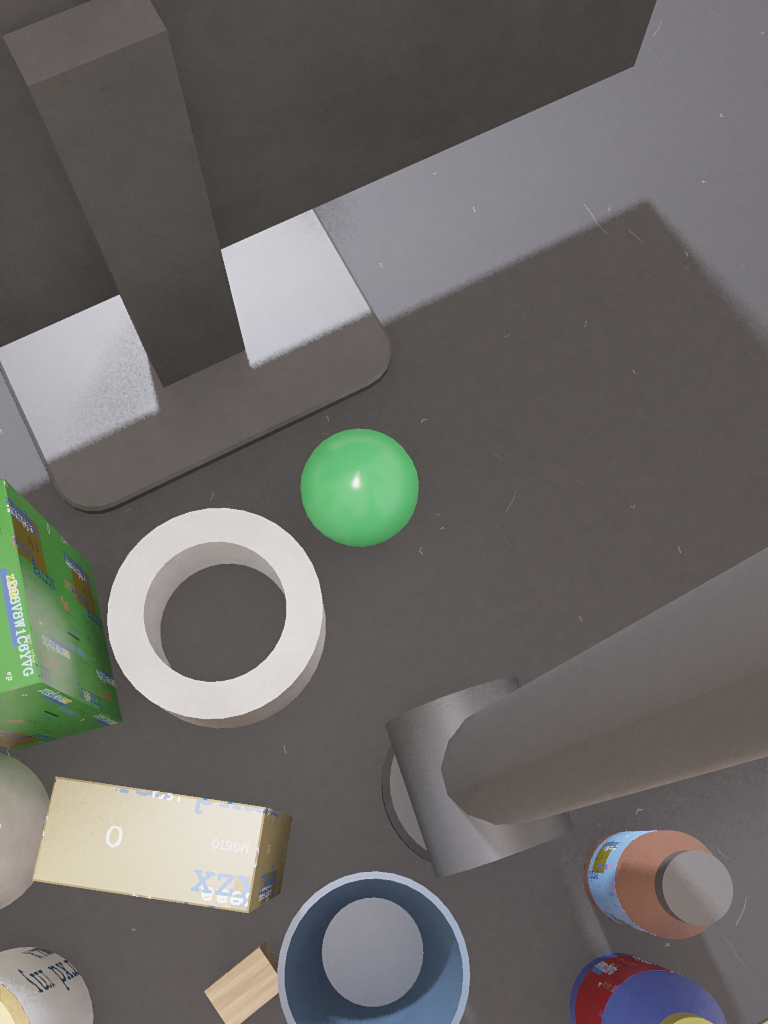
[request] Distance of the ball near (x=359, y=487) relative to the cup near (x=373, y=956)?
a: 24.6 cm
b: 12.3 cm
c: 17.4 cm
[reply] a
[request] Estimate, in the real 3D scene, the distance from the monitor near (x=265, y=163) to the block near (x=245, y=986).
a: 41.1 cm
b: 23.8 cm
c: 71.2 cm
d: 13.7 cm
[reply] a
[request] Is distance camera to the ball near (x=359, y=487) smaller than 110 cm?
a: Yes
b: No
[reply] a
[request] How far does the surface at (x=668, y=586) sit from the surface at (x=92, y=631)?
a: 11.1 cm
b: 19.1 cm
c: 32.8 cm
d: 6.4 cm
[reply] c
[request] How far off is the surface at (x=267, y=681) from the surface at (x=365, y=493)?
a: 11.2 cm
b: 22.3 cm
c: 15.8 cm
[reply] a
[request] What distance separates the monitor near (x=265, y=163) from the camera?
a: 152.8 cm
b: 54.2 cm
c: 91.0 cm
[reply] b
